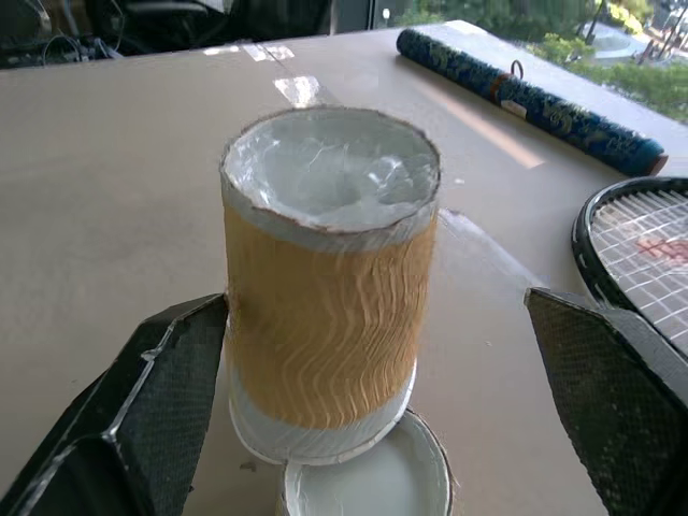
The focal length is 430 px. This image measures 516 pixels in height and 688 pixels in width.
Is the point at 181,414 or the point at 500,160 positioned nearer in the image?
the point at 181,414

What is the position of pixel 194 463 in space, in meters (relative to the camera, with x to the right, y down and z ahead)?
(-0.027, 0.038, 0.078)

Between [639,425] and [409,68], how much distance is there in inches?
22.87

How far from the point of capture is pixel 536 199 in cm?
37.0

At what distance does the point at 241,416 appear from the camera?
0.440 feet

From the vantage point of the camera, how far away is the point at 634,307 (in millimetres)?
248

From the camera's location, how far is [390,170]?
4.08 inches

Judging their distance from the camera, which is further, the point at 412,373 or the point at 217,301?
the point at 412,373

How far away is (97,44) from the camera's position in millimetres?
1049

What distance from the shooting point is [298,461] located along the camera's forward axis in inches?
4.94

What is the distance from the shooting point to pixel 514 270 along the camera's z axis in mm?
302

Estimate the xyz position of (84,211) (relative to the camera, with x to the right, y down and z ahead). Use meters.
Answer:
(-0.188, -0.034, 0.310)

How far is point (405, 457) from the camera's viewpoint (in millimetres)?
132

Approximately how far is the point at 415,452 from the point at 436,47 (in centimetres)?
53.4

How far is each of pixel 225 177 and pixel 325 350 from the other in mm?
46

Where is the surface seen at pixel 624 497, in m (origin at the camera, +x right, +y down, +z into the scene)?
(0.045, 0.038, 0.067)

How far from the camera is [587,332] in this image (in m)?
0.077

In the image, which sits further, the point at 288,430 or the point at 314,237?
the point at 288,430

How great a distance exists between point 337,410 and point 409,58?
1.902 feet

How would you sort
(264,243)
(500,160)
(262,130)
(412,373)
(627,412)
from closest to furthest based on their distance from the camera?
1. (627,412)
2. (264,243)
3. (262,130)
4. (412,373)
5. (500,160)

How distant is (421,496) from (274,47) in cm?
61.0

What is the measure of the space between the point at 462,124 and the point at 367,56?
211 millimetres

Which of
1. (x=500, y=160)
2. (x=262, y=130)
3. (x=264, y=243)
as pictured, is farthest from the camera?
(x=500, y=160)
